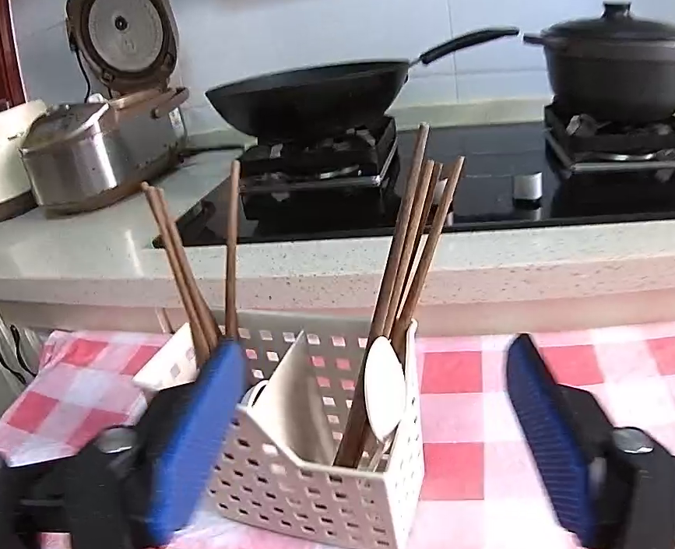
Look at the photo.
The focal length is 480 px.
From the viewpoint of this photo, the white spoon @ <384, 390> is 0.25 metres away.
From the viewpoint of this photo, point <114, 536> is 0.06 metres away.
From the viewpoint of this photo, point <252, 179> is 0.68 metres away.
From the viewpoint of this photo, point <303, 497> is 0.27 metres away.
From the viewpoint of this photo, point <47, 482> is 0.07 metres away.
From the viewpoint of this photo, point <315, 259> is 0.48 metres away.
